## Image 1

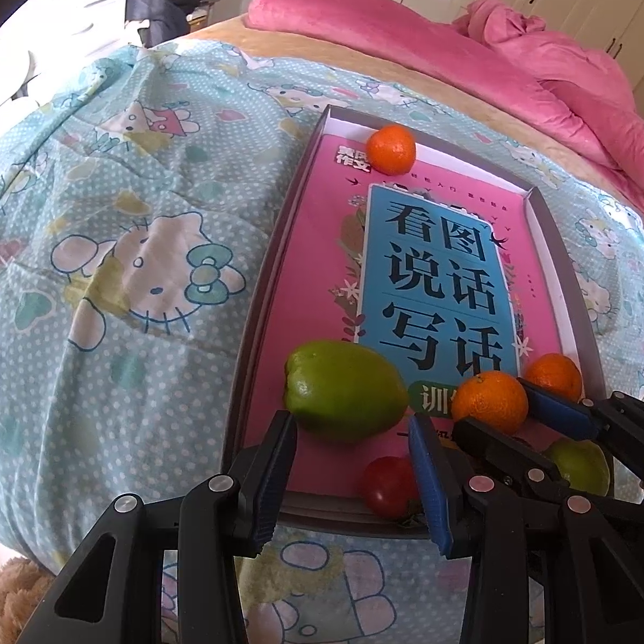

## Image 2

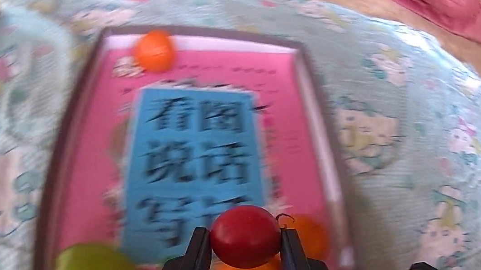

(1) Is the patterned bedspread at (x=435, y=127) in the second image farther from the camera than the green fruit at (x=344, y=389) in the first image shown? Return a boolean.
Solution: true
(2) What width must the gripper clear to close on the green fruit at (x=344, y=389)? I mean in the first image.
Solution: about 2.0 inches
